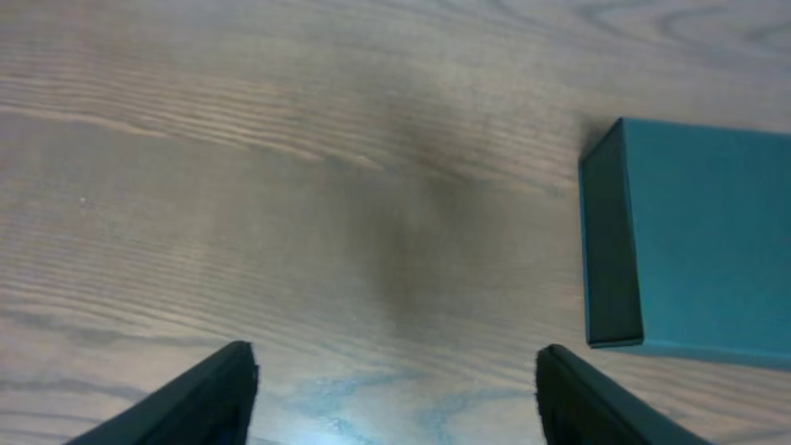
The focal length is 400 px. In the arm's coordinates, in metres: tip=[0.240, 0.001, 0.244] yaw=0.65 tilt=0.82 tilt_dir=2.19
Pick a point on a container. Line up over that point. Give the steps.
Container: pixel (711, 241)
Where the gripper would land: (384, 372)
Error right in the image ~ 0.234 m
Error up in the image ~ 0.091 m
Image right, in the arm's axes = (cos(yaw), sin(yaw)) = (cos(0.65), sin(0.65)) = (0.796, 0.605)
Image up, in the arm's axes = (-sin(yaw), cos(yaw)) = (-0.605, 0.796)
Move = error right * image right + error up * image up = 0.234 * (0.796, 0.605) + 0.091 * (-0.605, 0.796) = (0.131, 0.214) m
New position = tip + move = (0.240, 0.001) + (0.131, 0.214) = (0.371, 0.215) m
Distance to move = sqrt(0.131**2 + 0.214**2) = 0.251 m
Lined up before moving (within 0.02 m)? 0.251 >= 0.02, so no
